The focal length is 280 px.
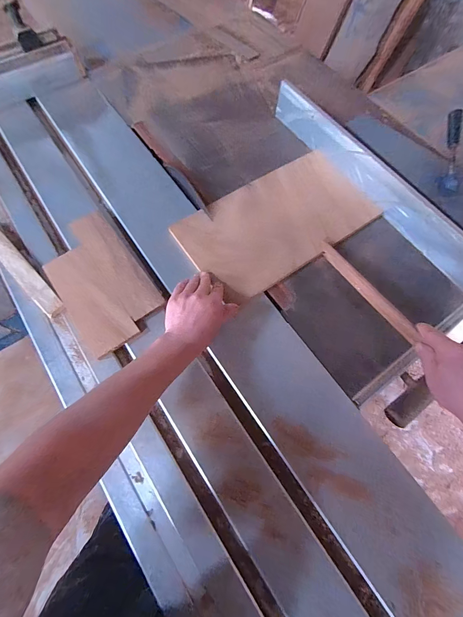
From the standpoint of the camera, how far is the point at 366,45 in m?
1.58

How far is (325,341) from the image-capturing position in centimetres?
48.5

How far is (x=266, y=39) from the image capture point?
78.7 centimetres

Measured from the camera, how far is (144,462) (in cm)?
41.5

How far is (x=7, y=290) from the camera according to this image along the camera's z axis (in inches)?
19.72

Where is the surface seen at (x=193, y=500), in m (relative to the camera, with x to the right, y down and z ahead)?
(-0.054, 0.272, 0.403)

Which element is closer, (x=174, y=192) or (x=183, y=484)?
(x=183, y=484)

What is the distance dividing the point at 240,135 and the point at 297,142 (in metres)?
0.13

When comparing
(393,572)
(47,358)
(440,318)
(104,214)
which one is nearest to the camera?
(393,572)

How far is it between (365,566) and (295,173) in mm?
664

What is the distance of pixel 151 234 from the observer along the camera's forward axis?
1.821ft

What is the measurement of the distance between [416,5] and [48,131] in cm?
192.1

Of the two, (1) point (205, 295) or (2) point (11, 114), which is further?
(2) point (11, 114)

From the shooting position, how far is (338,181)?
59.8cm

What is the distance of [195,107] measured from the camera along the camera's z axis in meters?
0.68

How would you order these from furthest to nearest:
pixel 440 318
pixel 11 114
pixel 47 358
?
pixel 11 114, pixel 440 318, pixel 47 358

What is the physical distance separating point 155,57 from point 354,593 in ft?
3.77

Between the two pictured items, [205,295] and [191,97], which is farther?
[191,97]

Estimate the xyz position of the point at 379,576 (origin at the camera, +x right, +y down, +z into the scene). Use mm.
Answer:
(194, 351, 373)

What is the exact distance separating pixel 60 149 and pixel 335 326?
694mm

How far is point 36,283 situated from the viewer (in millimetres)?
495

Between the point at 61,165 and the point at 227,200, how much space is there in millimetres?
376

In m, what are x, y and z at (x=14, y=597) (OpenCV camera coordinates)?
(-0.153, 0.204, 0.201)
